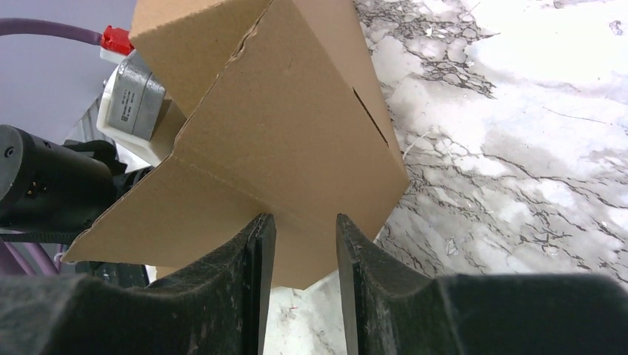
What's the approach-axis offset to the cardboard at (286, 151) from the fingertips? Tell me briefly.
That'd be 1.6 cm.
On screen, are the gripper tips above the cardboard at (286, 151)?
No.
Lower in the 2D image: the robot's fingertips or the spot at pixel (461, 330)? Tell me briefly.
In the 2D image, the spot at pixel (461, 330) appears lower than the robot's fingertips.
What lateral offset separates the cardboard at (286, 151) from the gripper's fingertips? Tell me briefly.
About 0.7 cm to the left.
